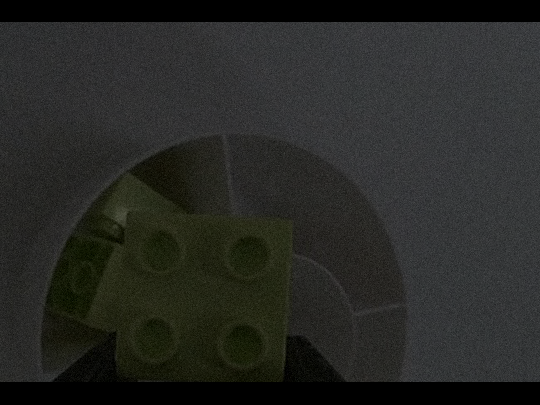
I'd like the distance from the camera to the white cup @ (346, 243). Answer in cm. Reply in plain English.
Roughly 26.0 centimeters.
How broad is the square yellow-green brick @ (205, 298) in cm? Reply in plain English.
That'd be about 3.3 centimeters.
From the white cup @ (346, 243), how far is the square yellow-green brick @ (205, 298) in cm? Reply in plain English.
That's roughly 14.3 centimeters.
